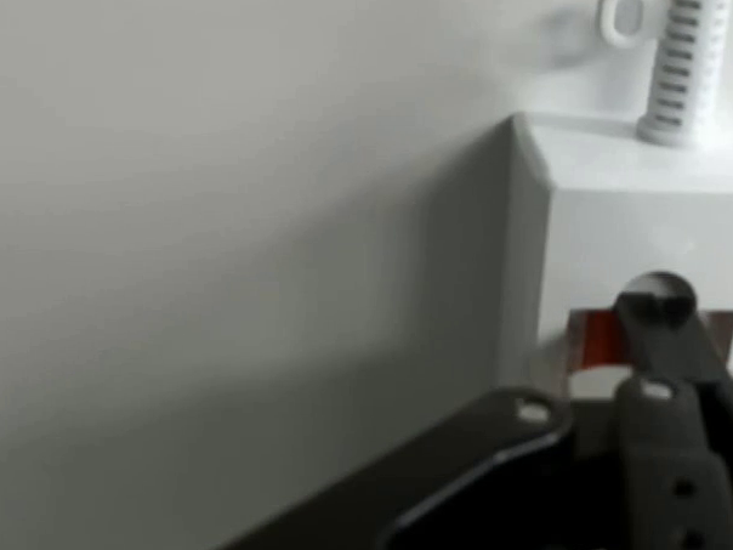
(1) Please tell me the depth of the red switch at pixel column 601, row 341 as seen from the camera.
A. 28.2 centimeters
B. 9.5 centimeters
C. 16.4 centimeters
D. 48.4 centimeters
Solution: C
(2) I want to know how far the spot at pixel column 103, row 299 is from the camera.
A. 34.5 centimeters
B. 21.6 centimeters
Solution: B
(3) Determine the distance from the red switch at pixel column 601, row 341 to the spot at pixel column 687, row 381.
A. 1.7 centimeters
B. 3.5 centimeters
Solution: B
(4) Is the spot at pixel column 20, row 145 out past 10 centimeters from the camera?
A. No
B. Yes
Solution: B
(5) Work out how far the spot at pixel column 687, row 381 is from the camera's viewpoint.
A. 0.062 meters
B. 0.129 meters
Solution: B
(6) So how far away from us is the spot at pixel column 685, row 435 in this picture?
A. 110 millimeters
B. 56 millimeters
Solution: A
